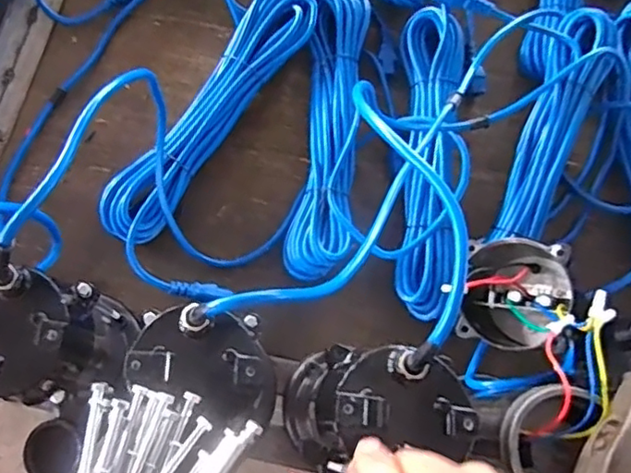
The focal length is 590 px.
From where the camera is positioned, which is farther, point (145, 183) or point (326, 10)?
point (326, 10)

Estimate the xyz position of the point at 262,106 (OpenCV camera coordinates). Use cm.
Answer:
(-6.4, -15.4, 69.0)

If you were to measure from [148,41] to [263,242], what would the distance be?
11.64 inches

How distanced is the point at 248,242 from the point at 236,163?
91 mm

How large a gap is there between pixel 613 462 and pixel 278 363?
0.298 meters

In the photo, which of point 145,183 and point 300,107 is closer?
point 145,183

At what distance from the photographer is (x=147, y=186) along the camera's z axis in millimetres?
589

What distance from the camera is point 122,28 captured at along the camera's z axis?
696 mm

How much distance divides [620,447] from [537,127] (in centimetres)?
35.6

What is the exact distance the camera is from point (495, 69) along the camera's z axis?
2.454ft

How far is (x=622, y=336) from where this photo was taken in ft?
1.656

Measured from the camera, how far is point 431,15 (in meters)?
0.692

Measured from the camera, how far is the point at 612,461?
0.410 m

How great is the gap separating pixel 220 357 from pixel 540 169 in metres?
0.424

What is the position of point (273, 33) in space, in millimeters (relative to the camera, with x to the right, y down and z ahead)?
(-49, -232, 659)

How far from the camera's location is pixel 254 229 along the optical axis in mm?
639

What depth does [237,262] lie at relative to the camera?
630mm

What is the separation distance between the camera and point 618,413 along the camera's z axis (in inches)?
17.09

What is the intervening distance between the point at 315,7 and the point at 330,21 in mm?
24

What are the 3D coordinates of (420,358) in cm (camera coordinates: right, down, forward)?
(5.8, 6.9, 35.6)

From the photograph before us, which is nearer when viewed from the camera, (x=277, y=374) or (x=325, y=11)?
(x=277, y=374)
